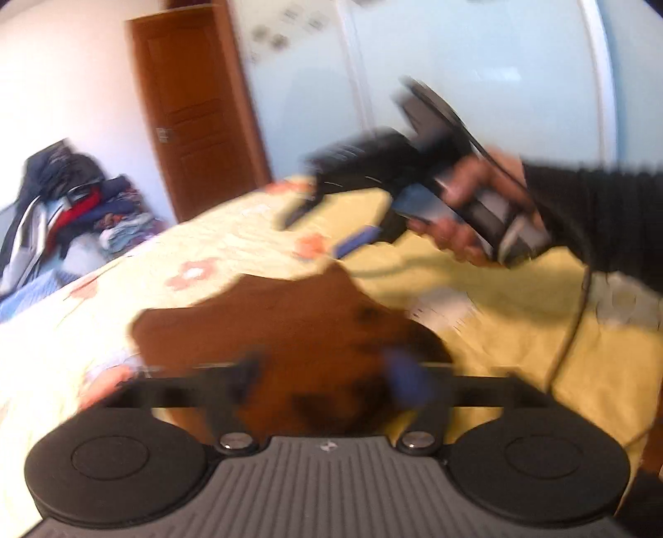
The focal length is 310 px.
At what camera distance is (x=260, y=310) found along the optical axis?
31.6cm

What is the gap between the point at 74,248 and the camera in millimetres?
1505

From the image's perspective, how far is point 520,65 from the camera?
54.2 cm

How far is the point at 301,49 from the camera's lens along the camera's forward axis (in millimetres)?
1023

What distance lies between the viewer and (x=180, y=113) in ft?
7.089

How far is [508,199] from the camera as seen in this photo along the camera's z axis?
201 mm

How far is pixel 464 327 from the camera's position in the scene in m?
0.242

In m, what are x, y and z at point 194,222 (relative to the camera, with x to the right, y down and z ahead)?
(-0.336, -0.138, 0.729)

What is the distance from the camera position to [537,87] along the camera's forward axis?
543mm

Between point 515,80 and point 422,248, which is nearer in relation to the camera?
point 422,248

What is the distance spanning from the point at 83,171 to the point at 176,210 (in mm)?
962

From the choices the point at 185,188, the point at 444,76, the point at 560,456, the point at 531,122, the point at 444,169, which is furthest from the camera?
the point at 185,188

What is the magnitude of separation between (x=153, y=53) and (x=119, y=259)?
7.743 ft

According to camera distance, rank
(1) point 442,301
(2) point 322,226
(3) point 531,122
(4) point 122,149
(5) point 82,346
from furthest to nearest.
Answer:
(4) point 122,149 → (3) point 531,122 → (2) point 322,226 → (5) point 82,346 → (1) point 442,301

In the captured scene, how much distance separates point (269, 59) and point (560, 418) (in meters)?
1.588

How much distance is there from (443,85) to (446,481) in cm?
96.1

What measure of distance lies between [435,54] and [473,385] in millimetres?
947

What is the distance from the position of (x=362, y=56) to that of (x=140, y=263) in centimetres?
93.1

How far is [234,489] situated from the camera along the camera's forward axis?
1.79 inches

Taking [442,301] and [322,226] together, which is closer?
[442,301]

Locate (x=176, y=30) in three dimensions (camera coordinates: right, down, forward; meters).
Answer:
(-1.323, -2.167, 1.834)

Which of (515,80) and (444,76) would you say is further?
(444,76)

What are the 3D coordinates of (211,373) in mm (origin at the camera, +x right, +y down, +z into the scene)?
(-38, 31, 93)
